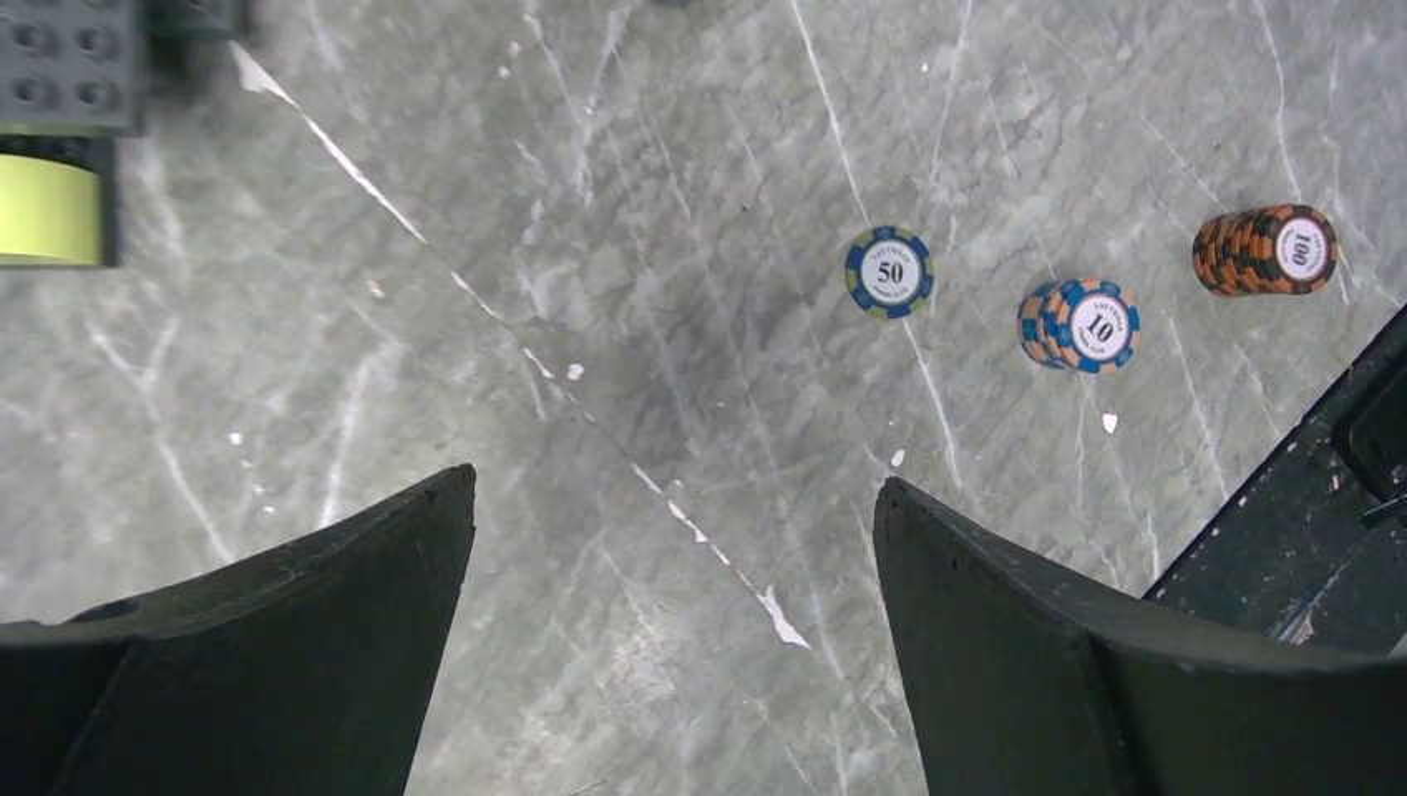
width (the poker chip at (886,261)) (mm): 38
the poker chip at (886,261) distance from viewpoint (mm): 307
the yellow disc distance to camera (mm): 233
